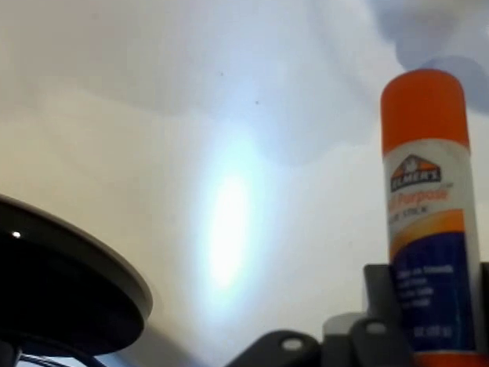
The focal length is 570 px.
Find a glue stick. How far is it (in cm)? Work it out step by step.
Pixel: (428, 245)
Edges: (388, 253), (478, 244)
Size in the image = √((478 − 388)² + (253 − 244)²) = 90 px
Physical size ≈ 2.5 cm
Distance from the camera = focal length × physical size / size in the image = 570 × 2.5 / 90 = 15.8 cm
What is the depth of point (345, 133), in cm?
23.5
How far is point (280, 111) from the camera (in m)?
0.226
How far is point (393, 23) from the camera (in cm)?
19.1
